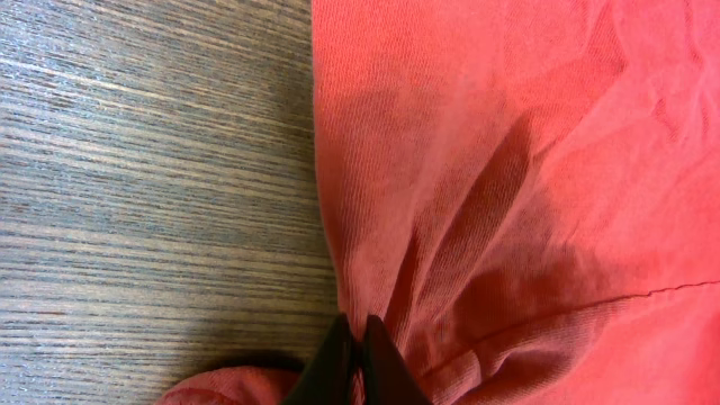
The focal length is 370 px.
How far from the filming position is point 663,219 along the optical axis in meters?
0.141

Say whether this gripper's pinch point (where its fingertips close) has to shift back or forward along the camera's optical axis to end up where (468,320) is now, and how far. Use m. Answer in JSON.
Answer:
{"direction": "forward", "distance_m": 0.027}

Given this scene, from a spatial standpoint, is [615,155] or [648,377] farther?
[648,377]

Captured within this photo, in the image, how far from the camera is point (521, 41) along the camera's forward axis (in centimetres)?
10.7

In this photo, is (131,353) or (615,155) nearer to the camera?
(131,353)

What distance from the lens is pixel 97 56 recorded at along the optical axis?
7.9 cm

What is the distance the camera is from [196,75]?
8.6 centimetres

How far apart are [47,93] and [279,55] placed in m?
0.051

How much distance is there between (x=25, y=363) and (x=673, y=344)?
235mm

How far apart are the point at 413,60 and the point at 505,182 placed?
4.7 centimetres

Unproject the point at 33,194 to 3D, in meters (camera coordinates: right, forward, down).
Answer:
(-0.074, 0.081, -0.002)

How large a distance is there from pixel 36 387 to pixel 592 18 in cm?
18.5

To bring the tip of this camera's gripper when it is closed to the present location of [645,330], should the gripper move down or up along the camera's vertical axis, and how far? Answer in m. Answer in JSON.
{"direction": "down", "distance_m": 0.019}

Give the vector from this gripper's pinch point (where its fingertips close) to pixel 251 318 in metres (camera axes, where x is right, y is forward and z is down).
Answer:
(-0.030, 0.007, -0.001)

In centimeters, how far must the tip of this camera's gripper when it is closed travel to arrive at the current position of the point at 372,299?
1.3

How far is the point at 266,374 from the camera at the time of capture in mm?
104

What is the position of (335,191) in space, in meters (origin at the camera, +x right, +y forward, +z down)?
(-0.007, 0.100, -0.003)

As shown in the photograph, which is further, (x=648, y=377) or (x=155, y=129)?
(x=648, y=377)

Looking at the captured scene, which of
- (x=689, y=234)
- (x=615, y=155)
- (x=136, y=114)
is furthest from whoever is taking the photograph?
(x=689, y=234)

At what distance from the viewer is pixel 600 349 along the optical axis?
0.144 metres

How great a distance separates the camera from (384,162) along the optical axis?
0.101m

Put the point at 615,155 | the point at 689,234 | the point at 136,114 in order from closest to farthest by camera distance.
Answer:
the point at 136,114 → the point at 615,155 → the point at 689,234

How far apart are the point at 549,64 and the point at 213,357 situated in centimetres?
13.2

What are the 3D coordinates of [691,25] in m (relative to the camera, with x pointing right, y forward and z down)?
(0.113, 0.124, -0.061)

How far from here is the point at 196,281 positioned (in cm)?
9.6

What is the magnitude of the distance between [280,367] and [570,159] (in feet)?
0.372

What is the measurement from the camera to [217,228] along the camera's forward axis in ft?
0.310
